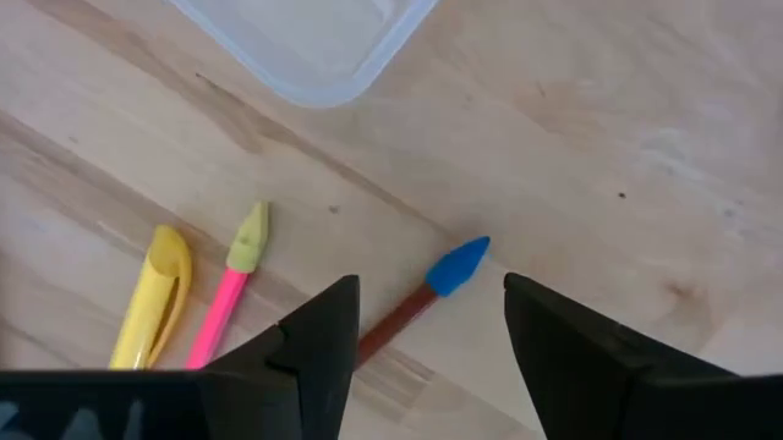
Tap the brown pencil at (410,311) on its right side, camera view. Does the brown pencil at (410,311) end up farther or closer, relative to the highlighter at (151,300)?
Answer: closer
Which way should I push the brown pencil at (410,311) to get it closer to the highlighter at (151,300): right or left, from the camera's view?
Answer: left
